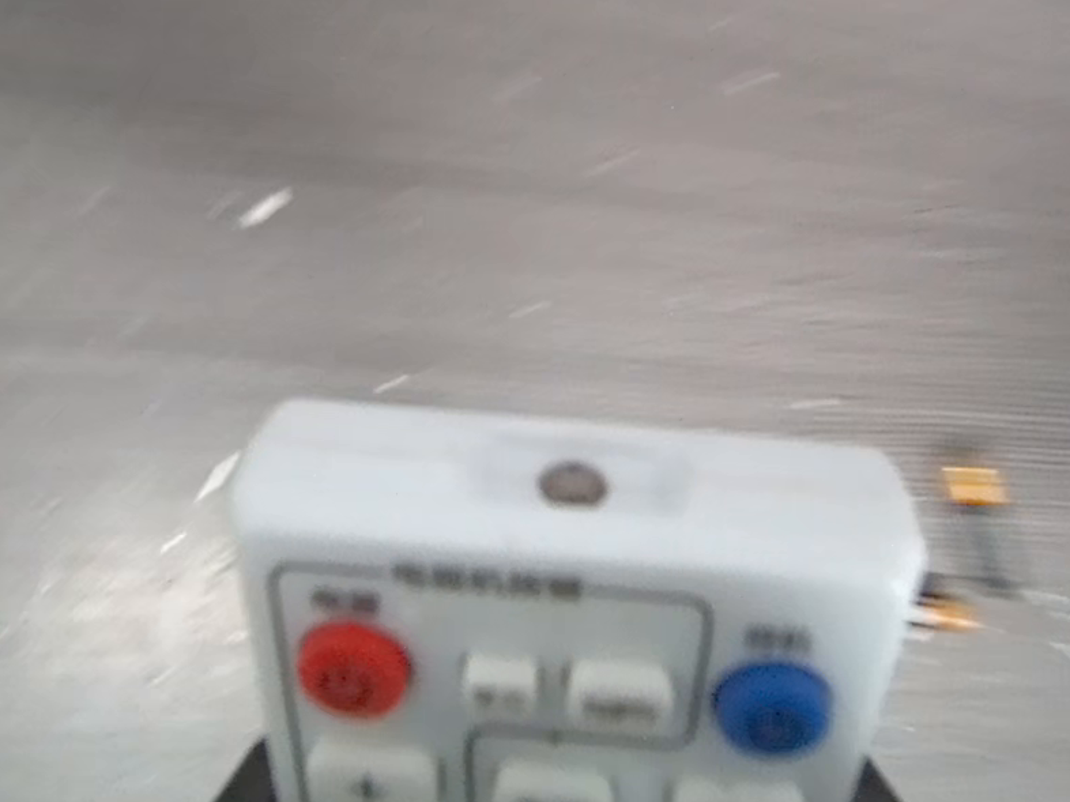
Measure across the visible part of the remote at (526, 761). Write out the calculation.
Physical size ≈ 4.5 cm
Opposite edges: (270, 761), (863, 761)
Size in pixels = 863 − 270 = 593 px
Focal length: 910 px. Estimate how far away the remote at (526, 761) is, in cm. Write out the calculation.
Depth = focal length × physical size ÷ size in pixels = 910 × 4.5 ÷ 593 = 6.9 cm
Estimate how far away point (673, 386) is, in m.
0.240
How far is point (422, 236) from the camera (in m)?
0.214
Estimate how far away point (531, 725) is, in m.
0.068
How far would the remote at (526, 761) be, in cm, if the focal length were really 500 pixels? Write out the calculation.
Depth = focal length × physical size ÷ size in pixels = 500 × 4.5 ÷ 593 = 3.8 cm
